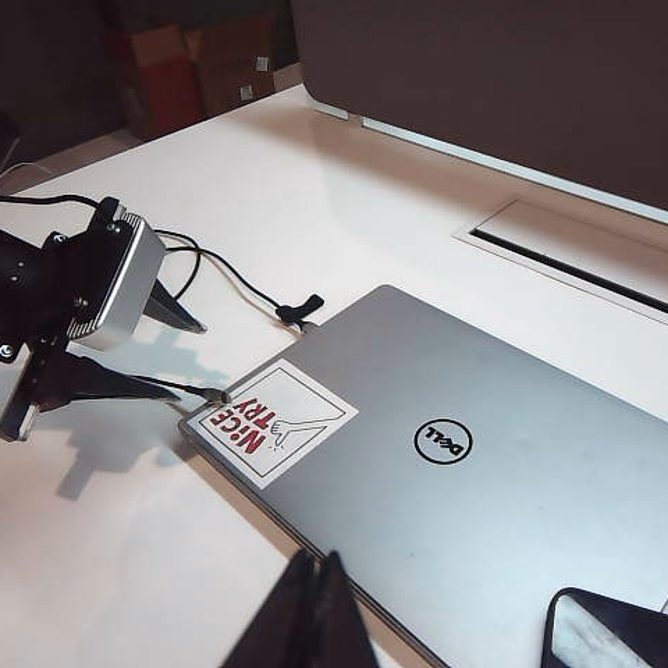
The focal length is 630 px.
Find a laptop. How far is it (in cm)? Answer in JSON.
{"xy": [475, 480], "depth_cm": 41.2}
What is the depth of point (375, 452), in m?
0.43
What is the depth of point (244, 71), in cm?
303.7
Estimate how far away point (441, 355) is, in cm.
50.6
